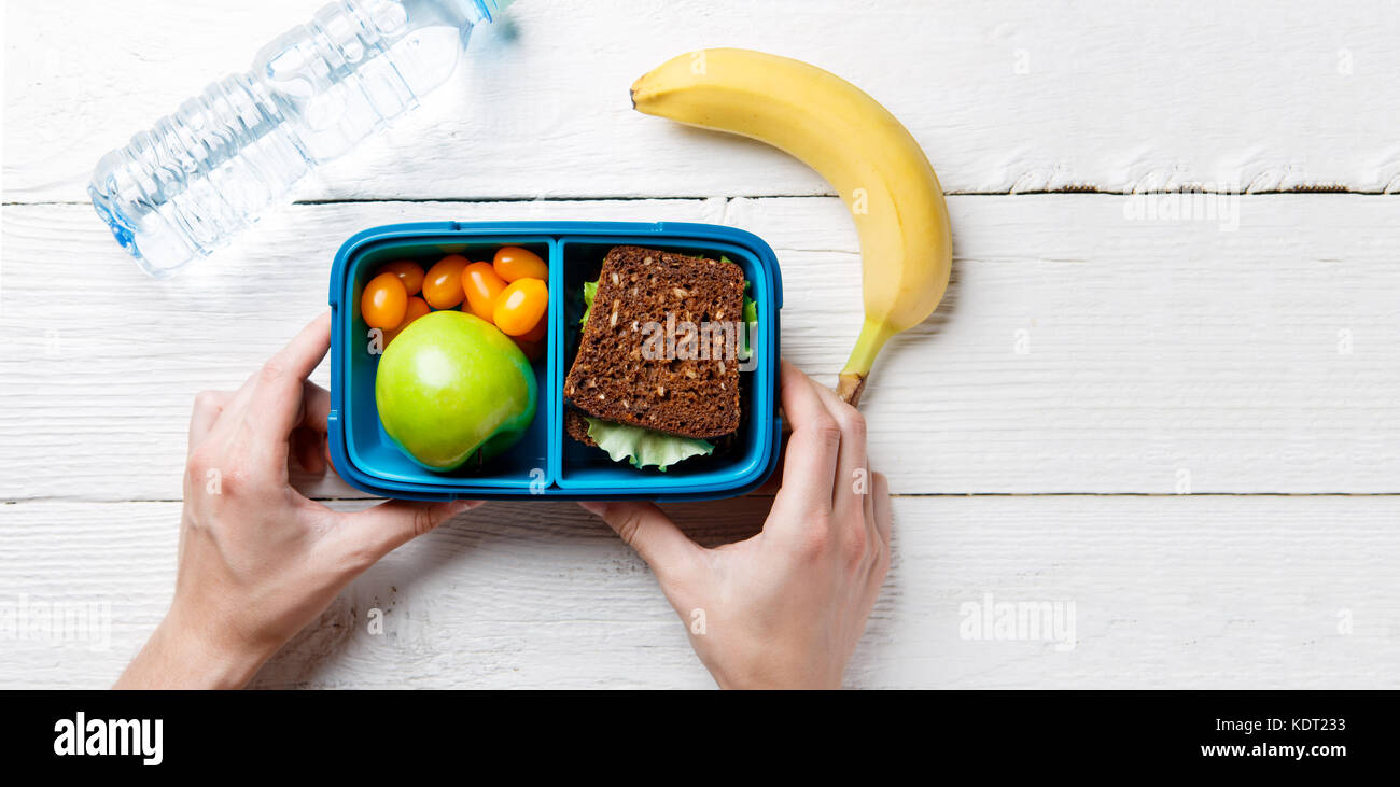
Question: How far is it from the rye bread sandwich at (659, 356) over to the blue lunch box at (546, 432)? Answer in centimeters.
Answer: 7.8

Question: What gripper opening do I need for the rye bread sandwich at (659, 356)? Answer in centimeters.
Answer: 7.2

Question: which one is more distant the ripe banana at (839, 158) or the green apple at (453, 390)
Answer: ripe banana

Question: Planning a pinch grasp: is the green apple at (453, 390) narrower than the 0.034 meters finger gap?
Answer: no

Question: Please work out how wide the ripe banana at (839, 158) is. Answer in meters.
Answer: 0.044

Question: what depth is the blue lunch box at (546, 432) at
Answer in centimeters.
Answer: 50.5

